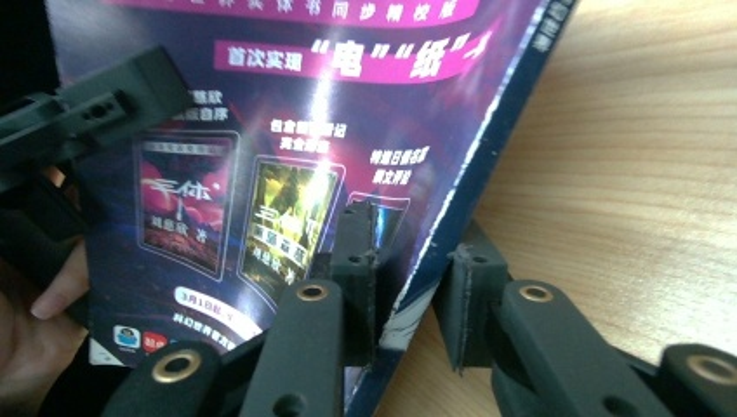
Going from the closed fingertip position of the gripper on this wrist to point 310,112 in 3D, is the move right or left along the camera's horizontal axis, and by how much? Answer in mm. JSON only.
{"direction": "left", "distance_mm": 32}

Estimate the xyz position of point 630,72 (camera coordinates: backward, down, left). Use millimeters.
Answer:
(-140, -51, -98)

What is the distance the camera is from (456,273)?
0.253 feet

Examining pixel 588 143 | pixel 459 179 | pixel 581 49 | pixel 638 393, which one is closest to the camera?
pixel 638 393

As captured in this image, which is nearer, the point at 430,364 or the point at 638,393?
the point at 638,393

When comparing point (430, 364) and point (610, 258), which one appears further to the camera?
point (430, 364)

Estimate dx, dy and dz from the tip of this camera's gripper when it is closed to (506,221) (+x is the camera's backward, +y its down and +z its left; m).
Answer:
(-0.038, -0.001, -0.047)

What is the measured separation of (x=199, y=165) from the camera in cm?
16.1

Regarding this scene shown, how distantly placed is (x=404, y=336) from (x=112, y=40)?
0.480 ft

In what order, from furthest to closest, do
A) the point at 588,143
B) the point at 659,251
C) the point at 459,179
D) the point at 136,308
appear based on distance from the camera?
the point at 136,308 → the point at 588,143 → the point at 659,251 → the point at 459,179

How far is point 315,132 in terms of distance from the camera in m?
0.15

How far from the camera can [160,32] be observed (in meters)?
0.14

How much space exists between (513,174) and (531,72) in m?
0.09

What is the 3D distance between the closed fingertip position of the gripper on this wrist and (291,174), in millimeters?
64

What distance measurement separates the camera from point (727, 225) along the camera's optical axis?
0.10 m

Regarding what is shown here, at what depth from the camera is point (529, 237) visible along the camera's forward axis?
5.57 inches

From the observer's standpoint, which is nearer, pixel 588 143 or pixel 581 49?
pixel 588 143

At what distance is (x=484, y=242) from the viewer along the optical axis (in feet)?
0.27

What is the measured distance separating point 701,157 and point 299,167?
13.6 cm

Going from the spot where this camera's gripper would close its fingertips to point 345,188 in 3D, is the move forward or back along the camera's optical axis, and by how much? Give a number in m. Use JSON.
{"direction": "forward", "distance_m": 0.041}

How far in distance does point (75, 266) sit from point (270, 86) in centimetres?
13.2

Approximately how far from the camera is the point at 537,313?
62 mm

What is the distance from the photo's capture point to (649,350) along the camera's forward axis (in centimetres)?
10.5

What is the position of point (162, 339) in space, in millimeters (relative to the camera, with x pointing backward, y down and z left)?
(-190, 67, 104)

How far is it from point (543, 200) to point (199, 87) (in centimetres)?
13.9

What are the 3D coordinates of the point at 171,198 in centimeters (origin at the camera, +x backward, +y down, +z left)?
(-16.7, -0.4, 8.7)

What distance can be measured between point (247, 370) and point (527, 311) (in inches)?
1.89
